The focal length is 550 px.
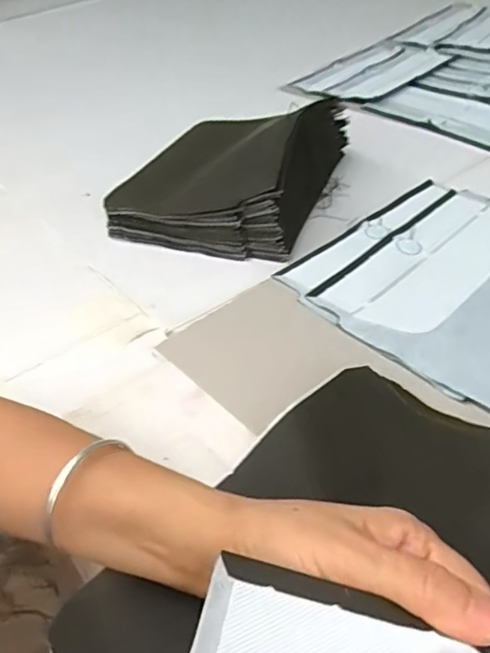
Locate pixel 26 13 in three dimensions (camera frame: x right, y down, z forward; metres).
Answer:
(-0.473, -0.675, 1.189)

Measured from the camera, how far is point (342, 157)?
2.213 feet

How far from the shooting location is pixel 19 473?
29.3 cm

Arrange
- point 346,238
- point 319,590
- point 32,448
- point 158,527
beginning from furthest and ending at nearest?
point 346,238
point 32,448
point 158,527
point 319,590

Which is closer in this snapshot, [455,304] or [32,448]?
[32,448]

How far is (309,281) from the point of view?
47.0 centimetres

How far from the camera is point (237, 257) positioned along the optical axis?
0.547 metres

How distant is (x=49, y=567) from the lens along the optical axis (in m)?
0.397

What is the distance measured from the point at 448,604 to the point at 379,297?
281mm

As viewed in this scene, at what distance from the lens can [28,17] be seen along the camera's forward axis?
119.3 cm

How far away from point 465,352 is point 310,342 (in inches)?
4.44

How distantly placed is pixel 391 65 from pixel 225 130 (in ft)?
1.225

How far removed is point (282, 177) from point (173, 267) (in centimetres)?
14.3

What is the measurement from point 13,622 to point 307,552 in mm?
304

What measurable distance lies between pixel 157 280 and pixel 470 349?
312mm

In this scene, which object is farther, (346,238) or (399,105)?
(399,105)

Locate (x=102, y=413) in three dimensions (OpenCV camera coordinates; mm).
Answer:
(-97, 59, 371)

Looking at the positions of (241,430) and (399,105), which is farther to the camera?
(399,105)

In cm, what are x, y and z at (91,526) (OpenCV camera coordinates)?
(-7.5, 9.7, 26.5)

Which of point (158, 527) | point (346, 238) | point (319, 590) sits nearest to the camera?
point (319, 590)

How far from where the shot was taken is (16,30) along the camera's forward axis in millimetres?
1224

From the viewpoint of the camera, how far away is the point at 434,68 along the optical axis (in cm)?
86.2

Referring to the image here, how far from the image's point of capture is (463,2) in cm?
107.2
